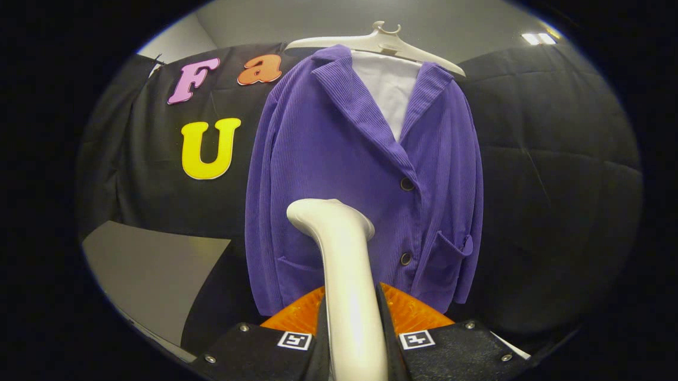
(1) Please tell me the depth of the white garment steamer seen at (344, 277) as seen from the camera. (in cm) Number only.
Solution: 11.2
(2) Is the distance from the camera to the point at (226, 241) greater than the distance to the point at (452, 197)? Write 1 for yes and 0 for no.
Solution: 1
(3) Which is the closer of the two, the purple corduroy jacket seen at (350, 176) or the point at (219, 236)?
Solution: purple corduroy jacket seen at (350, 176)
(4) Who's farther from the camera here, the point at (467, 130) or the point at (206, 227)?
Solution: point at (206, 227)
